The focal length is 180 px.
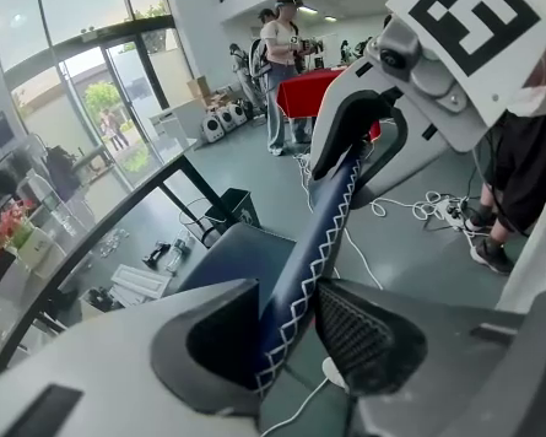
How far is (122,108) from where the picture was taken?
2604 millimetres

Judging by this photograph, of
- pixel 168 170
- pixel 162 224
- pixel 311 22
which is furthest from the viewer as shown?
pixel 311 22

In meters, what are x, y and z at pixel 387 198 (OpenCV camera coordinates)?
(0.775, -0.118, 1.128)

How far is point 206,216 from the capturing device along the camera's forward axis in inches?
40.64

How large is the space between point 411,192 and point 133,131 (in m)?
4.432

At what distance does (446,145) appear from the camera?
0.083 m

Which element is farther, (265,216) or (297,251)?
(265,216)

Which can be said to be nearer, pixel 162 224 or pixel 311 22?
pixel 162 224

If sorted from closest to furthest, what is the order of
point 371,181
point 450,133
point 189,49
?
point 450,133, point 371,181, point 189,49

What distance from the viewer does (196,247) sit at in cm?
131.8

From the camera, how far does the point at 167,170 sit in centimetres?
57.5

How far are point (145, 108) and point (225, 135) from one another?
187.5 centimetres

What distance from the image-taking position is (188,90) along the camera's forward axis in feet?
11.335

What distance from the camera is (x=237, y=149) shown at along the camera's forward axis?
94.35 inches

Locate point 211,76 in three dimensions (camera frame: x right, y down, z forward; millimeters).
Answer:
(-1500, -3232, 3450)

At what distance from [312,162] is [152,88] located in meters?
4.488

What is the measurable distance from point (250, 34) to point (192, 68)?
227.9 centimetres

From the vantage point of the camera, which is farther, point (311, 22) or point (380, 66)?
point (311, 22)

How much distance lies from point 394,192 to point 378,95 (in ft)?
4.259

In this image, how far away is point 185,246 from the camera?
52.75 inches

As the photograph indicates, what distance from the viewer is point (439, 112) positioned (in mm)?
76

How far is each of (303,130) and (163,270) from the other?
5.847ft

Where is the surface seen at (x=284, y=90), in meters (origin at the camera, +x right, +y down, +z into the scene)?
(0.077, -1.009, 1.245)
